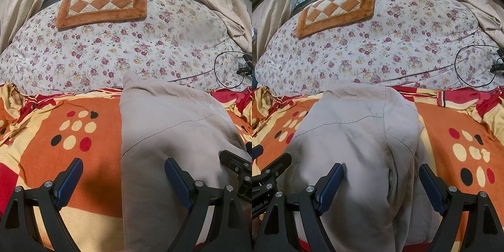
- the quilt at (x=110, y=48) z-depth: 39.2 cm
- the blanket at (x=52, y=155) z-depth: 19.7 cm
- the garment at (x=168, y=135) z-depth: 14.2 cm
- the spot at (x=175, y=207) z-depth: 8.5 cm
